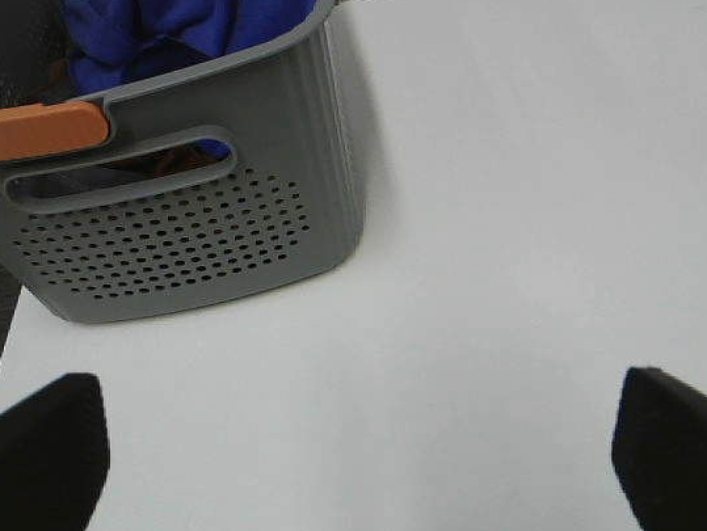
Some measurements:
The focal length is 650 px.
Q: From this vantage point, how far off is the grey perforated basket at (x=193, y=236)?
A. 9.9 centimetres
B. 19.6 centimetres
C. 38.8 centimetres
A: C. 38.8 centimetres
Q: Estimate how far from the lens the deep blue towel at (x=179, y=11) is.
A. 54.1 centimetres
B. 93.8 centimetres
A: A. 54.1 centimetres
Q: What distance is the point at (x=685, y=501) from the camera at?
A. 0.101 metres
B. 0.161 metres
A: A. 0.101 metres
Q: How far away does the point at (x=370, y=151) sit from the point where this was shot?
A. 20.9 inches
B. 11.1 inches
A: A. 20.9 inches
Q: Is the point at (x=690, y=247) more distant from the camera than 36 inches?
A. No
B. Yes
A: A. No
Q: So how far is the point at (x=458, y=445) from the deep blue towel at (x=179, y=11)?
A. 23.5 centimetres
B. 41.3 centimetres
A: B. 41.3 centimetres
